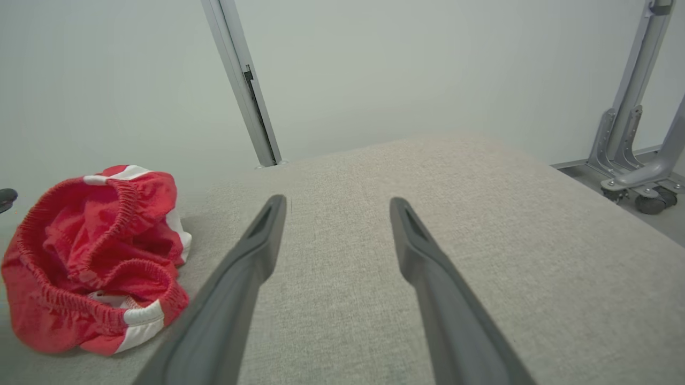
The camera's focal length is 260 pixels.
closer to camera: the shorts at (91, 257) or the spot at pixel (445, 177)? shorts at (91, 257)
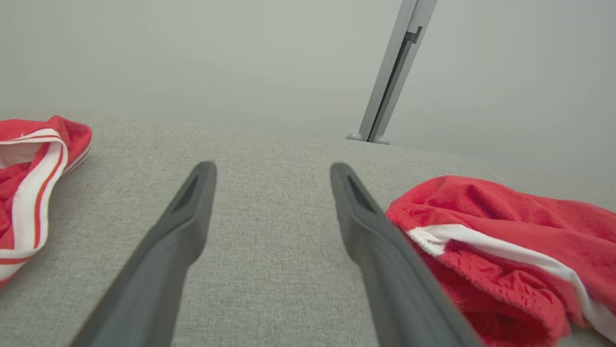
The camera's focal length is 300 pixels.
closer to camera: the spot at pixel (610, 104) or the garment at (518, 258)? garment at (518, 258)
